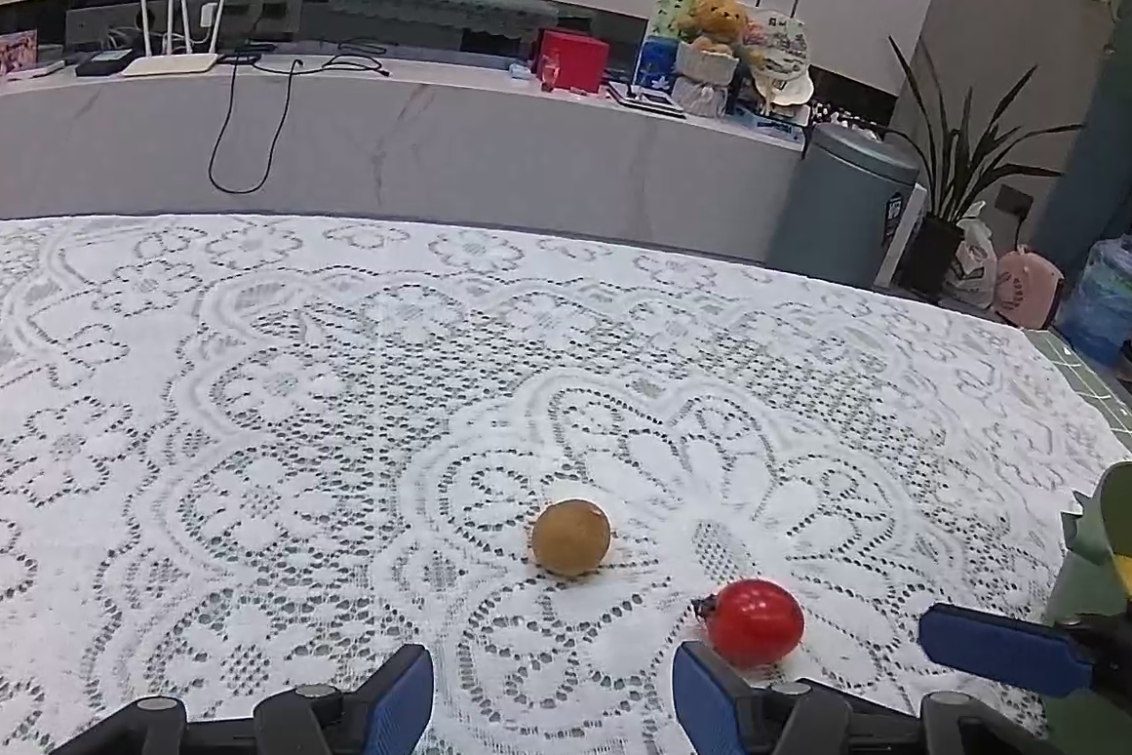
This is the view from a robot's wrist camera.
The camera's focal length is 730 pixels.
Suppose the brown fruit @ 570,536 and the tomato @ 754,620 trade spots. Would the brown fruit @ 570,536 then be the one farther right in the image?
Answer: Yes.
Measured horizontally, which is nearer the right border of the photo: the brown fruit @ 570,536 or the tomato @ 754,620?
Answer: The tomato.
